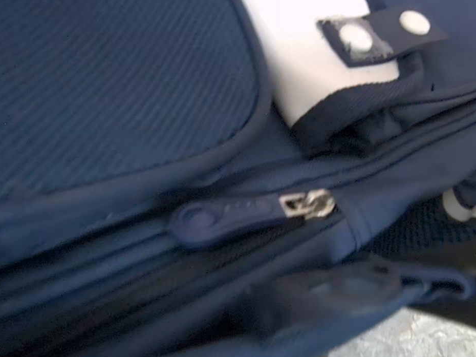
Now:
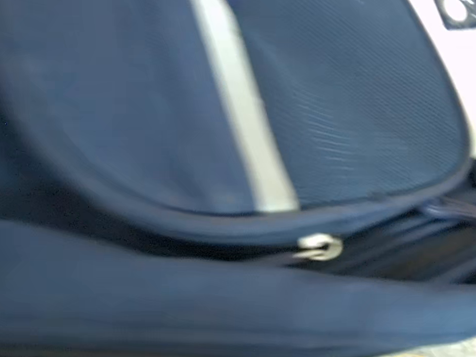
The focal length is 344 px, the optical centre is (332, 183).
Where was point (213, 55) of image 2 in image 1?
out of view
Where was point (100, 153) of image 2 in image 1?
out of view
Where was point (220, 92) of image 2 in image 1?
out of view
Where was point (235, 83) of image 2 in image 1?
out of view
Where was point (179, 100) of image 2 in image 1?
out of view
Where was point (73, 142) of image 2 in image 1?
out of view
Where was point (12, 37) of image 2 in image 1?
out of view
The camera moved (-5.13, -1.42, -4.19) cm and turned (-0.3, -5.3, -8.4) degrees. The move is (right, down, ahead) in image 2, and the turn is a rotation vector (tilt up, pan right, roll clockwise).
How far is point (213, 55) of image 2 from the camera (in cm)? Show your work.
Match in image 1: out of view, so can't triangulate
Depth by eye ≈ 10.2 cm
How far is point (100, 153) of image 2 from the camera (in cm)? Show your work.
Match in image 1: out of view, so can't triangulate
Depth by eye ≈ 8.4 cm
